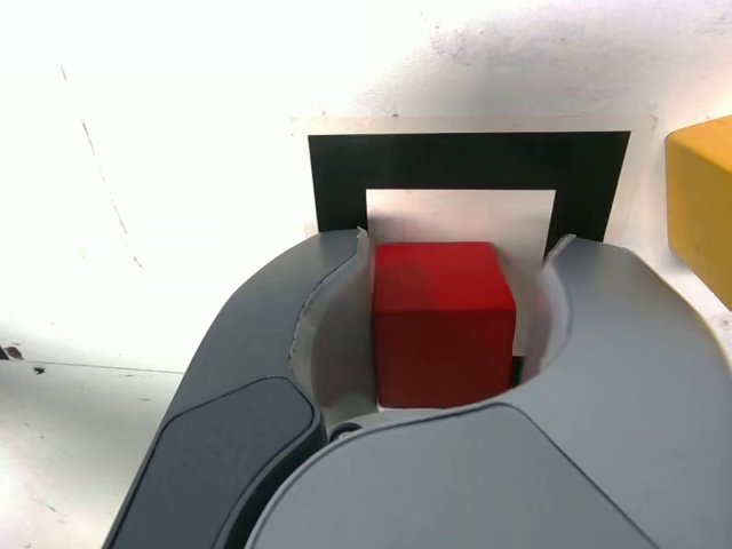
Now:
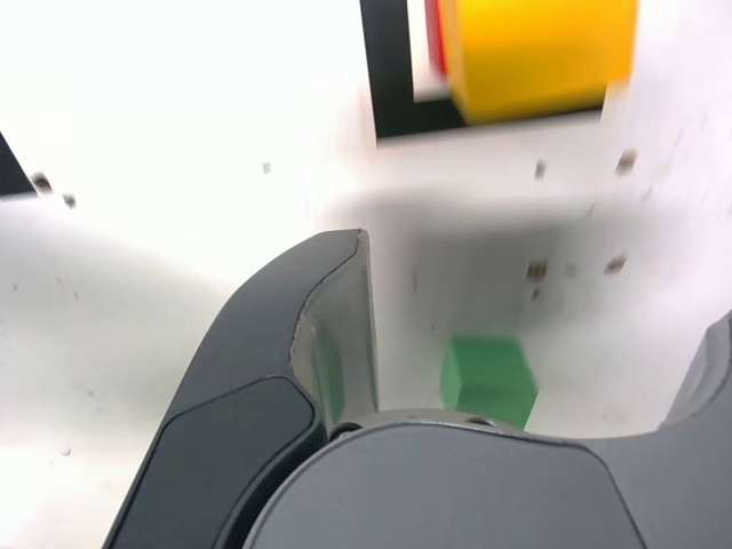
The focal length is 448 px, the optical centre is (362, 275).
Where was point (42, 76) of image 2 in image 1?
[19, 278]
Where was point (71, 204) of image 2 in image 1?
[41, 372]
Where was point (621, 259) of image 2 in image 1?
hidden
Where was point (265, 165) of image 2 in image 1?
hidden
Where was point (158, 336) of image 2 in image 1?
[118, 479]
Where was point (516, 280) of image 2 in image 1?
hidden
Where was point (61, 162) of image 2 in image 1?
[32, 341]
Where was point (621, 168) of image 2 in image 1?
hidden
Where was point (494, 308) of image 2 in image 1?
hidden
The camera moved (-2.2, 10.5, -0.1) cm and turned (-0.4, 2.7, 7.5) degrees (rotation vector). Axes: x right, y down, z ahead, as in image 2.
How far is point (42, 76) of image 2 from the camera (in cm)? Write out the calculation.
Same point in image 1: (19, 278)
Lens distortion: small
Without the rotation = (19, 278) rotated by (0.4, -2.7, -7.5) degrees = (-12, 323)
Shift in y = 323 - 76 = 247 px
Pixels from centre = 323 - 275 = 48 px
Depth = (focal length × move down - pixels from centre × move ahead) / shift = (448 × 10.5 - 48 × (-0.1)) / 247 = (4704 - (-4.8)) / 247 = 4708.8 / 247 = 19.1 cm
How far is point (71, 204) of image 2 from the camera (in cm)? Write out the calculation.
Same point in image 1: (41, 372)
Lens distortion: small
Without the rotation = (41, 372) rotated by (0.4, -2.7, -7.5) degrees = (25, 416)
Shift in y = 416 - 204 = 212 px
Pixels from centre = 416 - 275 = 141 px
Depth = (focal length × move down - pixels from centre × move ahead) / shift = (448 × 10.5 - 141 × (-0.1)) / 212 = (4704 - (-14.1)) / 212 = 4718.1 / 212 = 22.3 cm
